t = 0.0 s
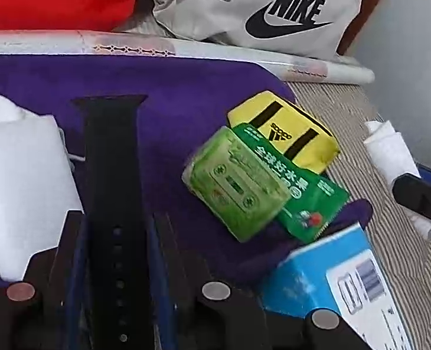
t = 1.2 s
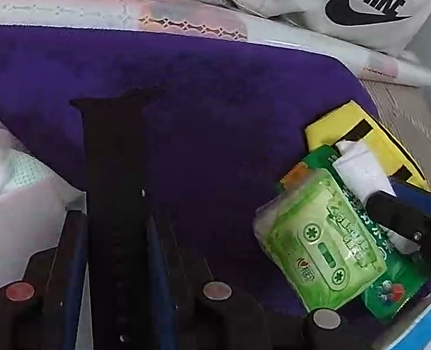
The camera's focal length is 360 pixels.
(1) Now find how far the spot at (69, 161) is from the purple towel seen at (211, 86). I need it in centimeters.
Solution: About 10.8 cm, straight-line.
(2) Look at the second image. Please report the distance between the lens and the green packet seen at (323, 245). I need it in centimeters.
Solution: Estimated at 19.3 cm.
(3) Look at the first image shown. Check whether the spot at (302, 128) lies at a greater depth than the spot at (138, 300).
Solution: yep
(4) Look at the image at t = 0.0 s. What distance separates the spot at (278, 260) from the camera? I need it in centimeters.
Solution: Around 25.3 cm.
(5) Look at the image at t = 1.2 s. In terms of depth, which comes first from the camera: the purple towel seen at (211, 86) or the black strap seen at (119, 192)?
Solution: Closer: the black strap
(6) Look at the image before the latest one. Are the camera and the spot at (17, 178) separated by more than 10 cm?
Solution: yep
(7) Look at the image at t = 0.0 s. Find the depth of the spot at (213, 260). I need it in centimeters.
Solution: I'd estimate 25.5 cm.
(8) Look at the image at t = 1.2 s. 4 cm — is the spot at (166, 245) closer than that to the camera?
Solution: nope
